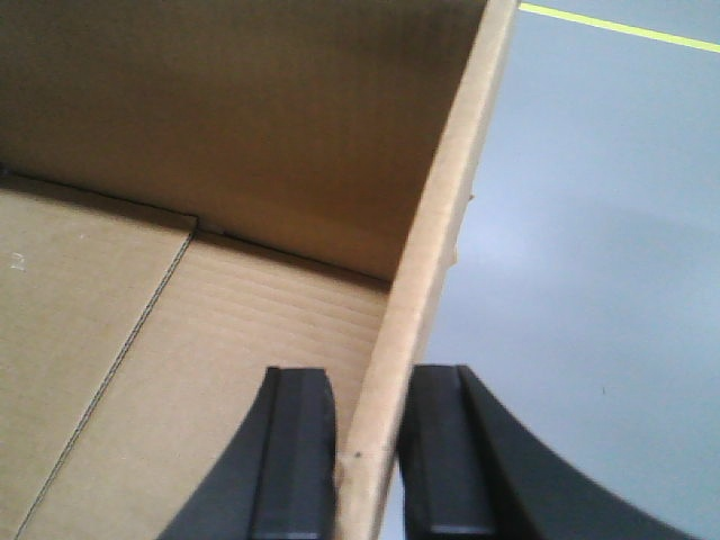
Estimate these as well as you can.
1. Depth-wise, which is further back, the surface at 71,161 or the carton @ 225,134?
The surface at 71,161 lies farther out.
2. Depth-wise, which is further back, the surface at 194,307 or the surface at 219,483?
The surface at 194,307 lies farther out.
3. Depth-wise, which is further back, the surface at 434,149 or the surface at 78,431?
The surface at 78,431 lies farther out.
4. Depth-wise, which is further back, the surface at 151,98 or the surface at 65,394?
The surface at 65,394 lies farther out.
